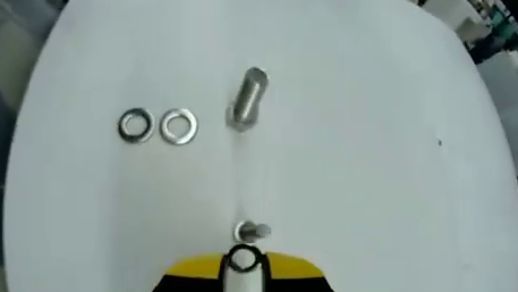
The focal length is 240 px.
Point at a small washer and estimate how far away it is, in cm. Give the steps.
Position in the image: (177, 114)
Edge pixels: (160, 126), (196, 126)
Span in the image = 196 - 160 = 36 px
Actual span ≈ 3.4 cm
Depth = focal length · actual span / span in the image = 240 · 3.4 / 36 = 22.7 cm
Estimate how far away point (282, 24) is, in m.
0.30
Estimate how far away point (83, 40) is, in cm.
23.7
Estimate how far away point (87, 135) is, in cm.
19.8
